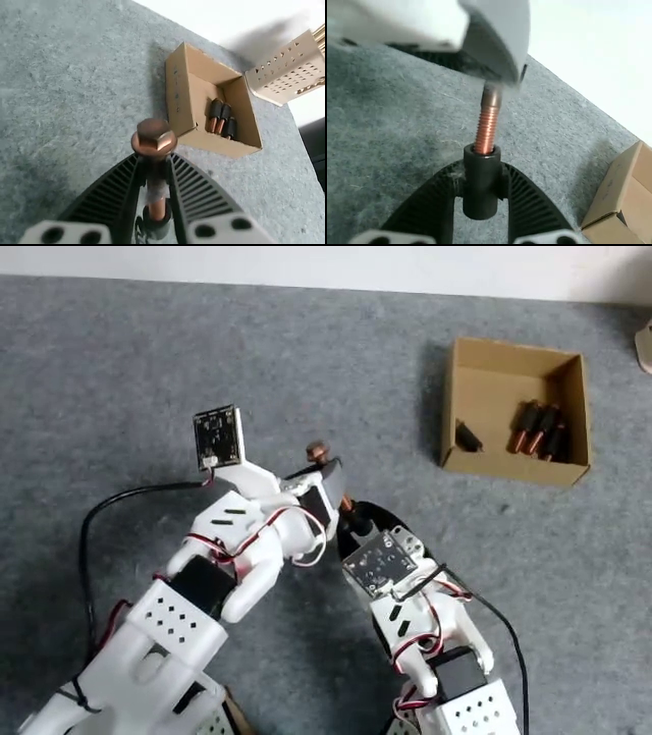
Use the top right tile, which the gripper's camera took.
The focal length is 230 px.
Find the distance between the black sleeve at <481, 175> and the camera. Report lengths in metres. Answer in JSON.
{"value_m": 0.102}

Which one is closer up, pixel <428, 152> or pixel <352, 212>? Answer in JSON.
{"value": "pixel <352, 212>"}

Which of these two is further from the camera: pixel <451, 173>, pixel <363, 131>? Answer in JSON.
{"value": "pixel <363, 131>"}

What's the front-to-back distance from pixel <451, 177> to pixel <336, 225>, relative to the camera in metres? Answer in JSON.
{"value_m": 0.056}

